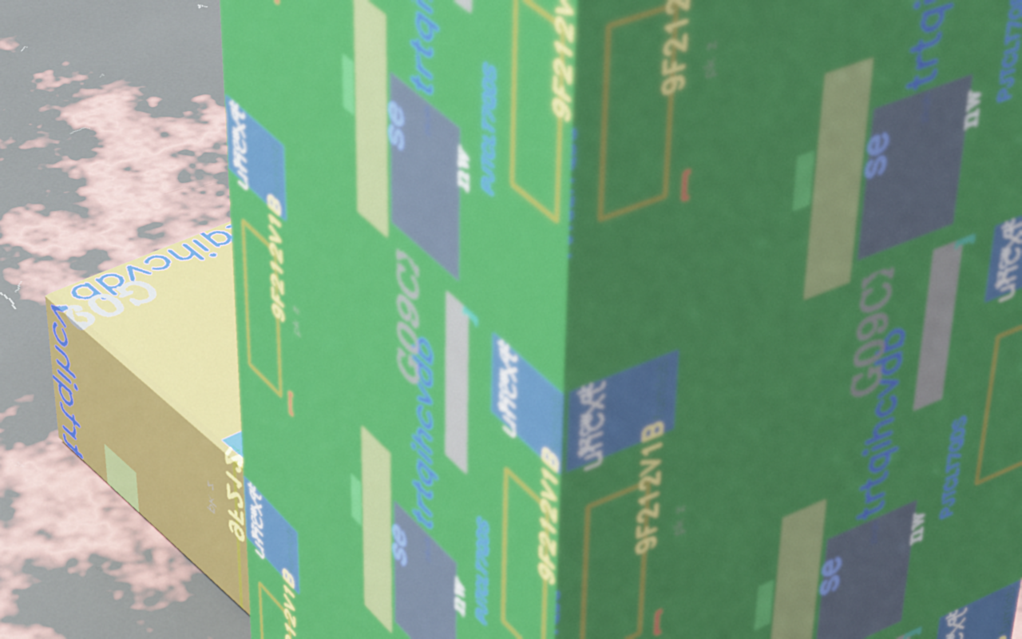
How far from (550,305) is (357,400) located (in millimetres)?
51

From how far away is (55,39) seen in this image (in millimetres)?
571

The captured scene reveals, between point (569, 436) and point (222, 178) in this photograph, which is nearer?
point (569, 436)

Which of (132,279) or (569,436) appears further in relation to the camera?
(132,279)

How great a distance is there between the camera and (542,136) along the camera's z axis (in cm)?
25.6

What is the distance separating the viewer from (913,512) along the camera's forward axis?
312 millimetres

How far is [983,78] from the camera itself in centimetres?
28.1

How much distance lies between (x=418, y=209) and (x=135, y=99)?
279 millimetres

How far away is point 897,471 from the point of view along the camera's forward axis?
306mm

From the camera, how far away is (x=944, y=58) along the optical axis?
0.276 meters

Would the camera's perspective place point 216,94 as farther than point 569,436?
Yes

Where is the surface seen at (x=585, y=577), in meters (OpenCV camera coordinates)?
(0.008, 0.027, 0.284)

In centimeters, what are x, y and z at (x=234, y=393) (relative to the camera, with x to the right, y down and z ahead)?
(-4.2, 1.1, 42.1)

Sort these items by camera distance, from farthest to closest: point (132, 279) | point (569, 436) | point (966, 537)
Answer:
point (132, 279), point (966, 537), point (569, 436)

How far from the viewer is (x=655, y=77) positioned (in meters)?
0.254

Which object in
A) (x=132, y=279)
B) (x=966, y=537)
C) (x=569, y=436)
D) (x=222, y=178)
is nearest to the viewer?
(x=569, y=436)

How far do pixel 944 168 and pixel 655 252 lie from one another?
0.037m

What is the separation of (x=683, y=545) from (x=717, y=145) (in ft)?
0.161

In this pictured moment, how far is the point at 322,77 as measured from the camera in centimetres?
29.1

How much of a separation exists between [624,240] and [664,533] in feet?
0.131

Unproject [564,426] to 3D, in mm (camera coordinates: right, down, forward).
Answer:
(5, 11, 271)

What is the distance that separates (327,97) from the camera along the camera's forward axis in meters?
0.292
